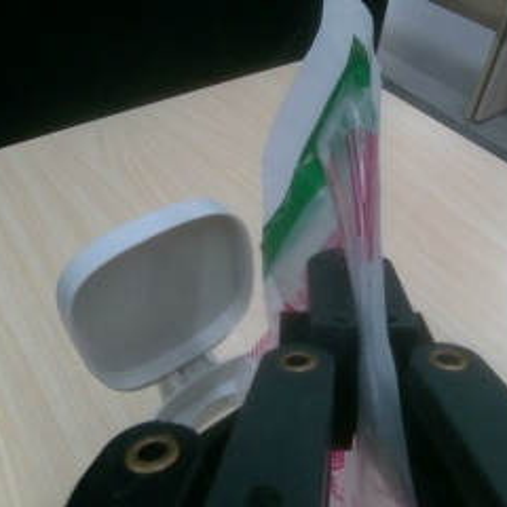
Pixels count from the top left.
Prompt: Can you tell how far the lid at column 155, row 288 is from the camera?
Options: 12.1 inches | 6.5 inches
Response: 6.5 inches

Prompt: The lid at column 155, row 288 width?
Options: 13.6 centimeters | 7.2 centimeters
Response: 7.2 centimeters

